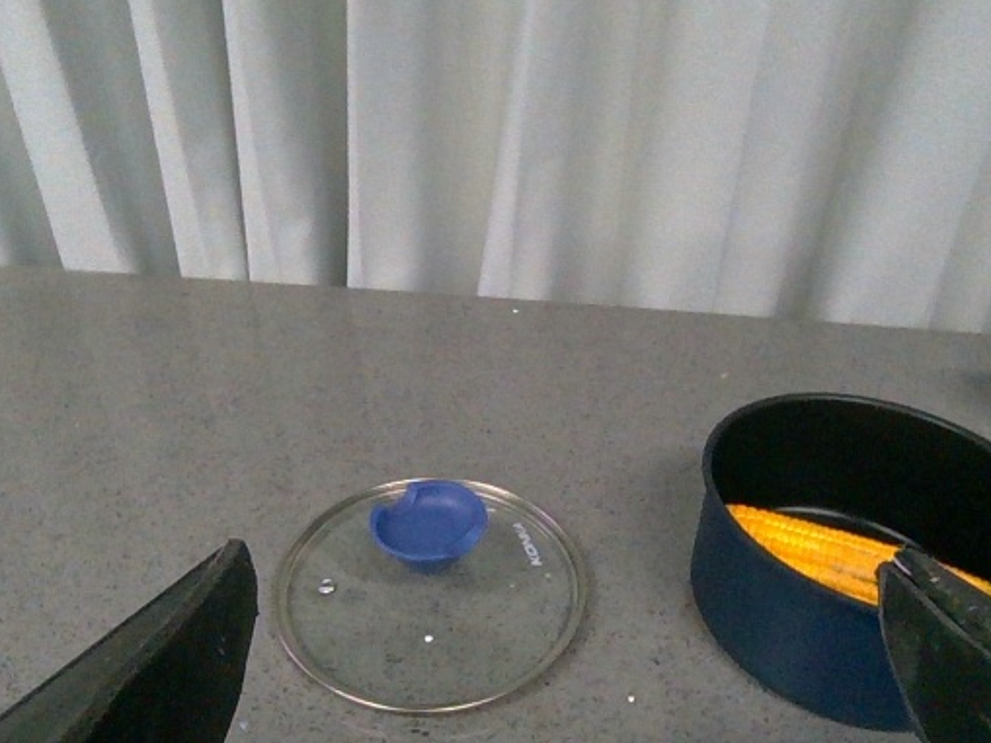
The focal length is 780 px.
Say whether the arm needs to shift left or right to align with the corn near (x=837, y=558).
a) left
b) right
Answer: b) right
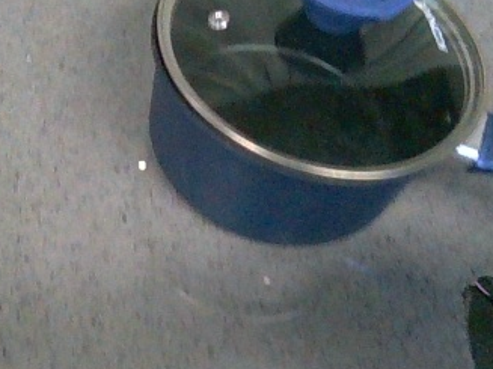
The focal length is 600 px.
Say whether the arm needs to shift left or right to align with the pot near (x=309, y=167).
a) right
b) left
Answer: a) right
